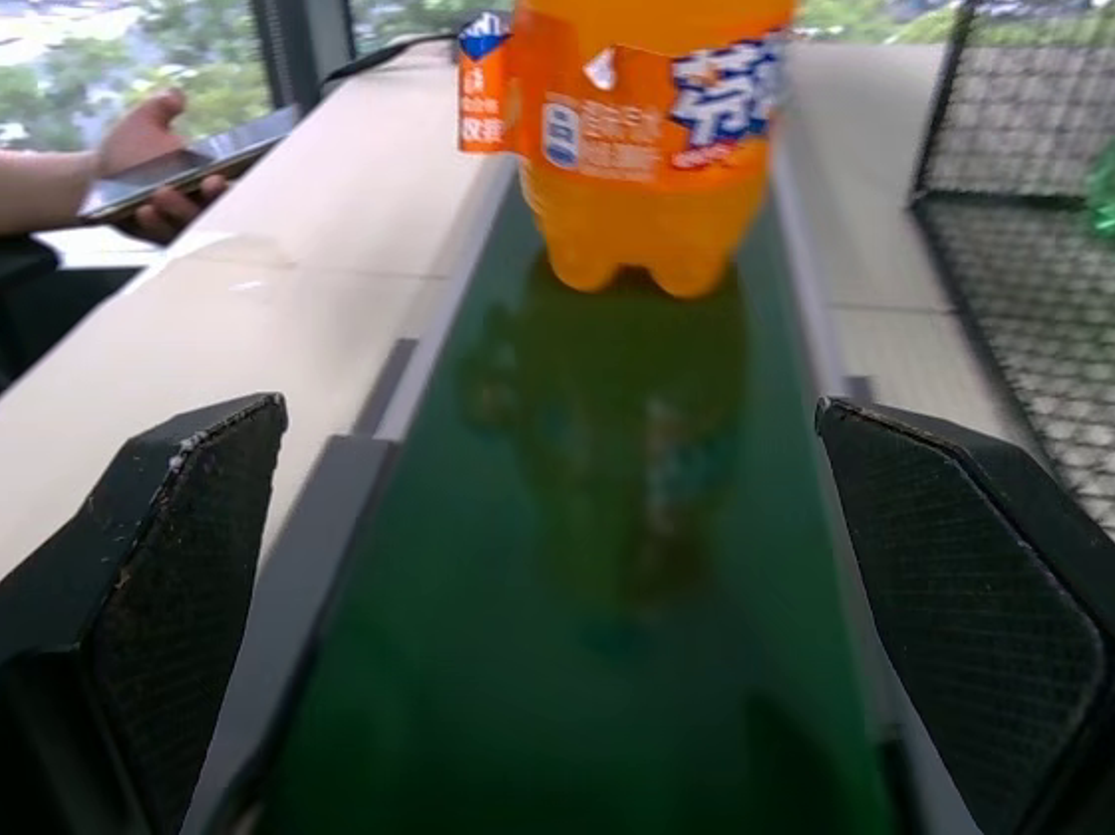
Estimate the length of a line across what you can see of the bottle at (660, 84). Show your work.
Real span ≈ 6.4 cm
Opposite edges: (518, 76), (778, 92)
Span in pixels = √((778 − 518)² + (92 − 76)²) = 260 px
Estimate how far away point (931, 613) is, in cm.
7.6
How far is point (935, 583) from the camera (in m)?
0.075
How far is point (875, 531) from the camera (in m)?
0.088
